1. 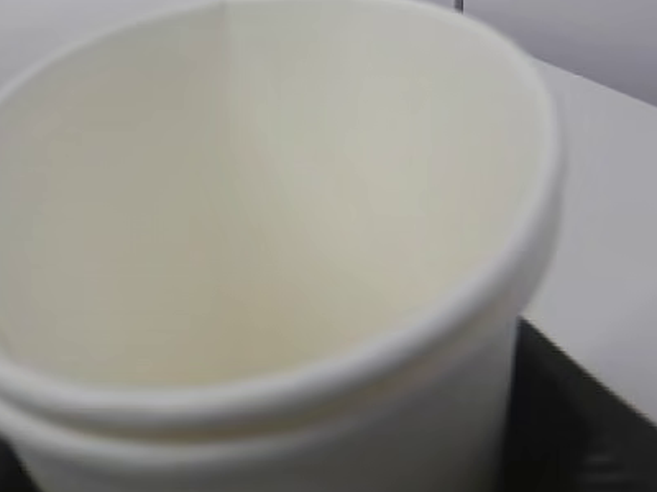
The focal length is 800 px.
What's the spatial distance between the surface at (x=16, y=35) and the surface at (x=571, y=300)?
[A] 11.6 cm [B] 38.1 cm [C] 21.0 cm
[B] 38.1 cm
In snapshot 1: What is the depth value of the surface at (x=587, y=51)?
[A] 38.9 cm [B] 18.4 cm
[A] 38.9 cm
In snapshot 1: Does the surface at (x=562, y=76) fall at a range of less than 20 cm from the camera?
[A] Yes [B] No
[B] No
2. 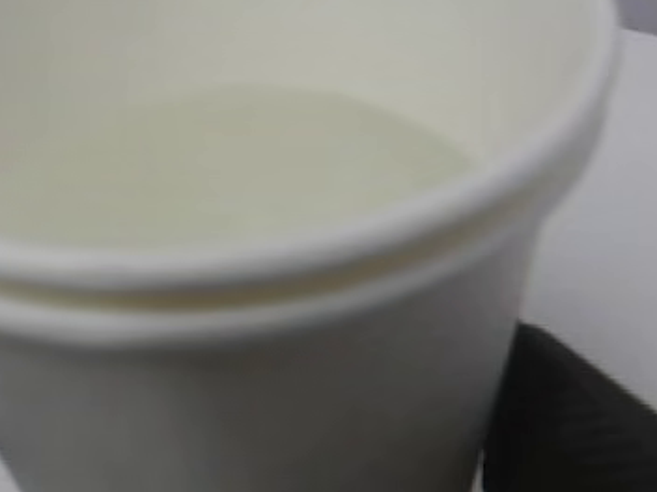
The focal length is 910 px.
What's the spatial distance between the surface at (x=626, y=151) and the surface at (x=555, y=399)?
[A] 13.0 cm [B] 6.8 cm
[A] 13.0 cm
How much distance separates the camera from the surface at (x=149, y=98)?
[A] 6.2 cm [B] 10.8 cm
[B] 10.8 cm
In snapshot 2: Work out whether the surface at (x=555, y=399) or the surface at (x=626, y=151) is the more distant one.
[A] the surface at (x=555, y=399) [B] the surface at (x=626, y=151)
[B] the surface at (x=626, y=151)
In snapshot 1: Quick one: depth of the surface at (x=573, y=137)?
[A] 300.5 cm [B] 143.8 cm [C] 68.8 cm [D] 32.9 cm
[D] 32.9 cm
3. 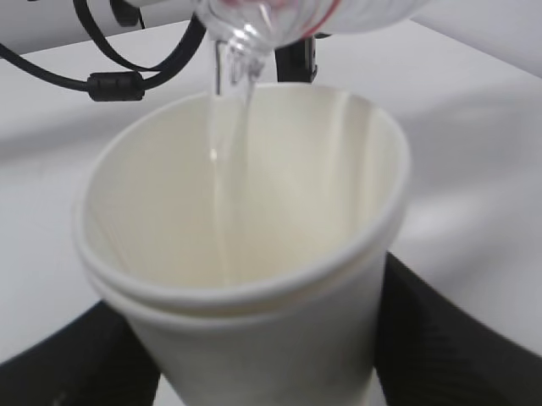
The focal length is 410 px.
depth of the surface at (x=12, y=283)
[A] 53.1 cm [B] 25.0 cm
[B] 25.0 cm
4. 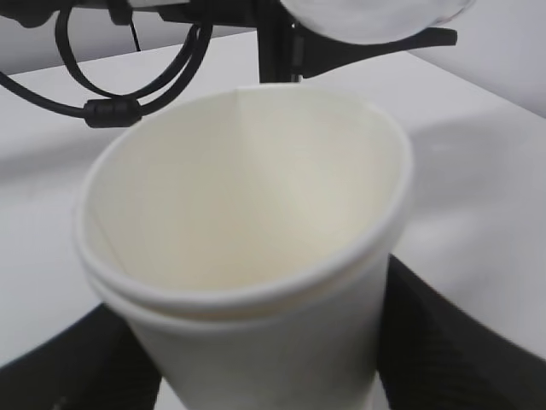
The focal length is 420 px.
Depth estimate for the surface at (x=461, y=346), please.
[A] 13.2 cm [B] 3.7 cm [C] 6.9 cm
[C] 6.9 cm
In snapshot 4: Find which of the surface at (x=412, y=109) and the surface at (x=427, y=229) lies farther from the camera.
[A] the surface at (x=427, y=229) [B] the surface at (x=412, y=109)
[B] the surface at (x=412, y=109)
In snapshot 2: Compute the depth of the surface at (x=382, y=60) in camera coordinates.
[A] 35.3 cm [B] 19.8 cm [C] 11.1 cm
[C] 11.1 cm
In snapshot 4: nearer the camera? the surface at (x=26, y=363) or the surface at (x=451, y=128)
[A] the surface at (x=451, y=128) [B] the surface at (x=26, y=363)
[B] the surface at (x=26, y=363)
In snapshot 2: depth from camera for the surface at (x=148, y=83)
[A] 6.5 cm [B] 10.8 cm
[B] 10.8 cm
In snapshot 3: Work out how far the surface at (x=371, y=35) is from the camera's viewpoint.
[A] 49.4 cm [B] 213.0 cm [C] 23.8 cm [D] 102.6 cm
[A] 49.4 cm
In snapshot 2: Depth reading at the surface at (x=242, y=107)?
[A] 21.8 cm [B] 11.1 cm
[B] 11.1 cm
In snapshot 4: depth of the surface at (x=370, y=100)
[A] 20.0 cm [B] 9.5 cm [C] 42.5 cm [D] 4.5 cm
[C] 42.5 cm
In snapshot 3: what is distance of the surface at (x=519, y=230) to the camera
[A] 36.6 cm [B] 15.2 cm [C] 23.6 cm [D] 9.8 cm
[C] 23.6 cm
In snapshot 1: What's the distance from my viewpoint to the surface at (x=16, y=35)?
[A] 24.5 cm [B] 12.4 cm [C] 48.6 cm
[C] 48.6 cm
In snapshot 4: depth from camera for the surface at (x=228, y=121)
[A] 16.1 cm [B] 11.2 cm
[B] 11.2 cm
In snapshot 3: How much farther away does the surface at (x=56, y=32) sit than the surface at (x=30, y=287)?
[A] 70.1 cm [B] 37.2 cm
[B] 37.2 cm
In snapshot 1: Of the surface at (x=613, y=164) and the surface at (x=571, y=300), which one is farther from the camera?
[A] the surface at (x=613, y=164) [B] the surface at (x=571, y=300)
[A] the surface at (x=613, y=164)
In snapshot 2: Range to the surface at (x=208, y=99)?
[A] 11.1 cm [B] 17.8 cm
[A] 11.1 cm
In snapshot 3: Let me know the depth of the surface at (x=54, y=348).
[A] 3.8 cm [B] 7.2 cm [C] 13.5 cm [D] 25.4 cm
[B] 7.2 cm
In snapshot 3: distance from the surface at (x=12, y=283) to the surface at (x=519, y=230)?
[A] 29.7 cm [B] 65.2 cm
[A] 29.7 cm
